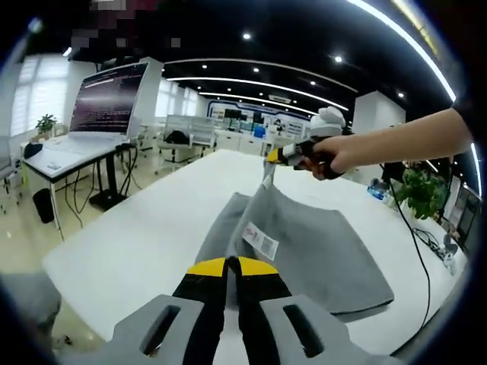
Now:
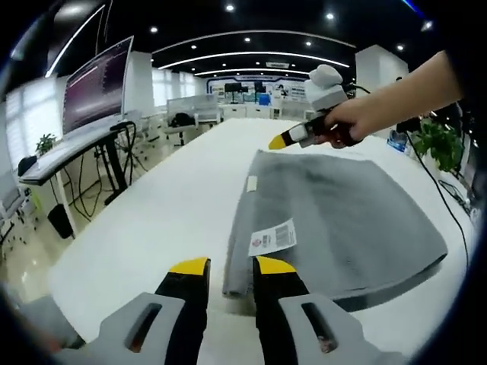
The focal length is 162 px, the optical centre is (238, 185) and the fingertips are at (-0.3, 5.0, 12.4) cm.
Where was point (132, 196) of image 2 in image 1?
[127, 210]
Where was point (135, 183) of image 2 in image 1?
[131, 199]
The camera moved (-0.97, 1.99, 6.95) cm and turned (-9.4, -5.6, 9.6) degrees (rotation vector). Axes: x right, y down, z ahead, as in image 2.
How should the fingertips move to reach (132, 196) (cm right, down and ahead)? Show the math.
Match in image 1: (127, 210)
Lens distortion: too large to triangulate
Depth by eye: about 24.5 cm
Right of the camera: about -19.2 cm
Down from the camera: about 2.1 cm
Offset = (right, down, depth) - fingertips = (-19.2, 2.1, 24.5) - (-0.3, 5.0, 12.4) = (-18.9, -2.9, 12.1) cm
Would the fingertips close on that exact spot? no
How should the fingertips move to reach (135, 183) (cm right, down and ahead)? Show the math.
Match in image 1: (131, 199)
Lens distortion: too large to triangulate
Depth by eye: about 28.5 cm
Right of the camera: about -21.2 cm
Down from the camera: about -0.3 cm
Offset = (right, down, depth) - fingertips = (-21.2, -0.3, 28.5) - (-0.3, 5.0, 12.4) = (-20.9, -5.3, 16.1) cm
Would the fingertips close on that exact spot? no
